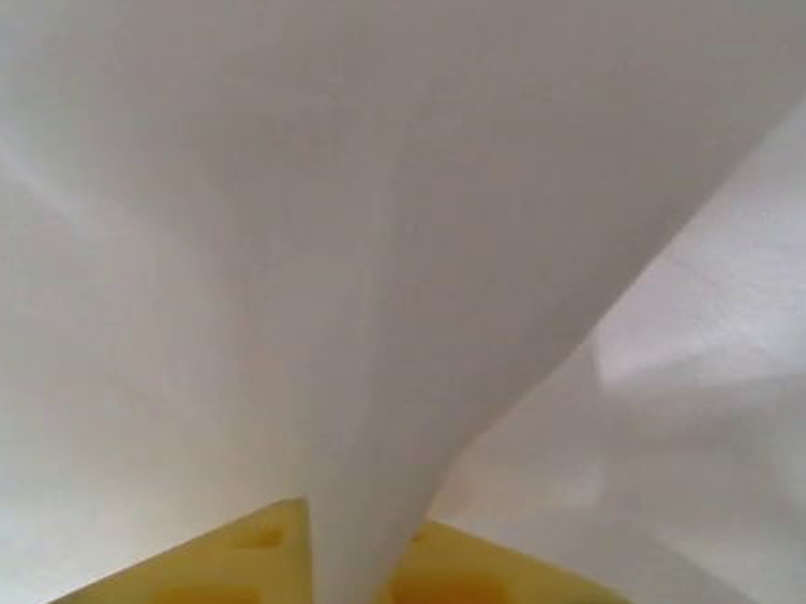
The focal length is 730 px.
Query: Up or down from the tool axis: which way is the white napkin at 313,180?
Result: up
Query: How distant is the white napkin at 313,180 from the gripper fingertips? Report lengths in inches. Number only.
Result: 2.1
